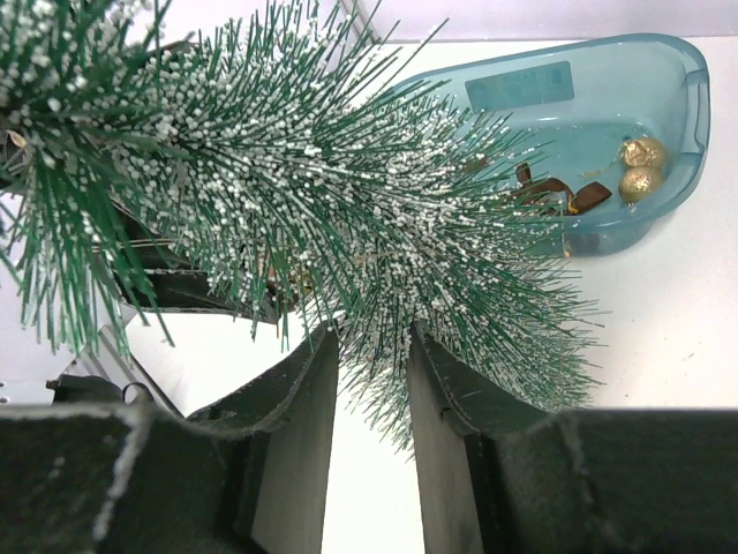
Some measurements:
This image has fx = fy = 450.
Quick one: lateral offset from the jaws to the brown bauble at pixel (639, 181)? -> 25.0 centimetres right.
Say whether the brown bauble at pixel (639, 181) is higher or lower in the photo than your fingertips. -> Higher.
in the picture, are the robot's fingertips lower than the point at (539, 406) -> No.
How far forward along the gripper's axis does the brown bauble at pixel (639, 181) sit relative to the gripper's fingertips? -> 25.5 centimetres.
